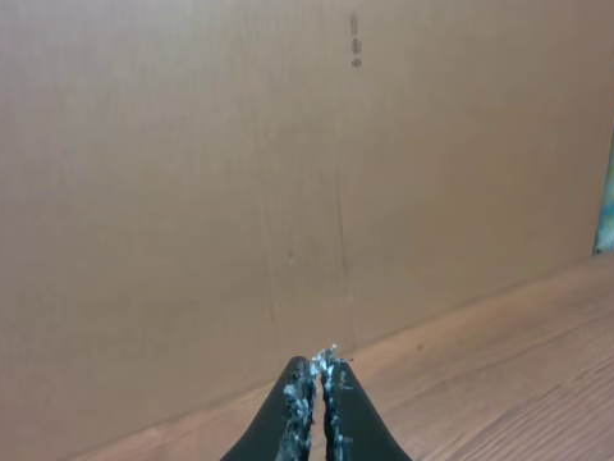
**How far off is the surface at (587, 95) from whoever took this picture? No need to be exact. Don't use digits.**
Eight hundred twenty-four millimetres

**Find the depth of the surface at (473, 414). No need to be exact. Don't use digits.**
Six hundred twenty-two millimetres

**Next, the distance between the surface at (567, 229) and the surface at (92, 59). No need to be exact. Don't use digits.**
Nine hundred eighty-two millimetres

**Please report the distance between the lens and the surface at (567, 229). No need to be exact. Don't use digits.**
Nine hundred thirty-three millimetres

**Could you estimate how far the surface at (92, 59) is from the camera? No need to be exact. Don't use digits.**
Five hundred eighteen millimetres

**The surface at (284, 292) and the surface at (523, 217): which one is nearer to the camera?**
The surface at (284, 292)

**How far back from the lens is the surface at (369, 339)? No need to be exact. Don't use digits.**
Eight hundred eleven millimetres

